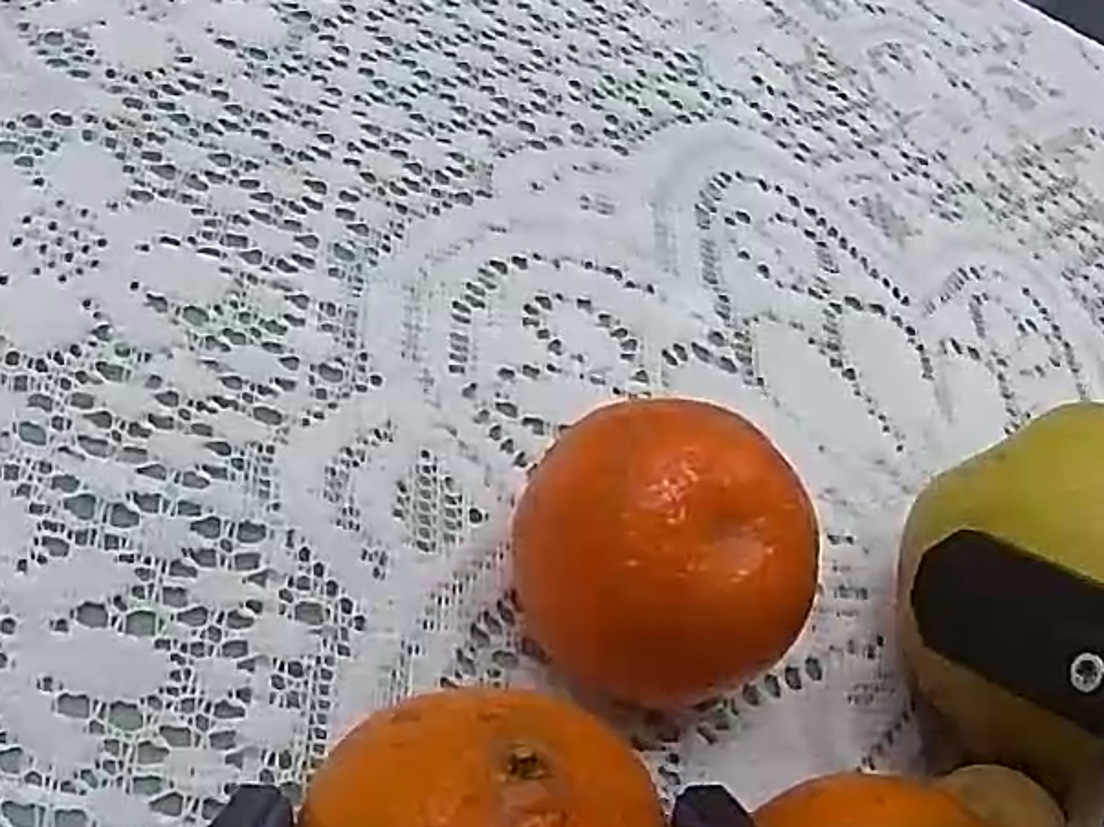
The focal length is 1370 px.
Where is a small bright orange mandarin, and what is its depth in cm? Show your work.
Pixel: (657, 532)
Opposite edges: (665, 398), (665, 708)
Span in the image = 708 - 398 = 310 px
True span ≈ 4.3 cm
Depth = focal length · true span / span in the image = 1370 · 4.3 / 310 = 19.0 cm
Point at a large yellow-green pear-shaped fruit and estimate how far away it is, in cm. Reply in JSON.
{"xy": [1095, 490], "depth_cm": 19.2}
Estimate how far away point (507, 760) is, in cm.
14.3
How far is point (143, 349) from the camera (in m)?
0.207
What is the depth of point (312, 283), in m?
0.230
